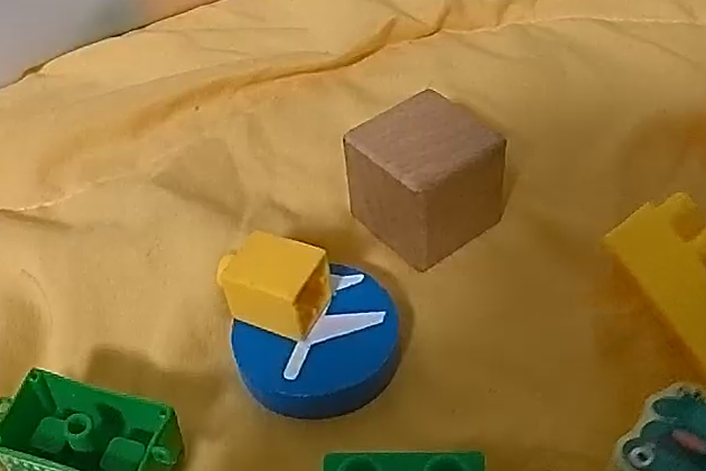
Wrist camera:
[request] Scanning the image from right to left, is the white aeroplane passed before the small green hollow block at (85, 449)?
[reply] yes
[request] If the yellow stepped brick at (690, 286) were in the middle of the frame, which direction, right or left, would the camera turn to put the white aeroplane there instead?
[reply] left
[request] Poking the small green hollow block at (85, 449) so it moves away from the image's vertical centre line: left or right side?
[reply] right
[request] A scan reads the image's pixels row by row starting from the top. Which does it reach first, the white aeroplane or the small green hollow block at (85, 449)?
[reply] the white aeroplane
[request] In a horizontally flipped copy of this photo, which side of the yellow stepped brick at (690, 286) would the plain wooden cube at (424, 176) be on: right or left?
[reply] right
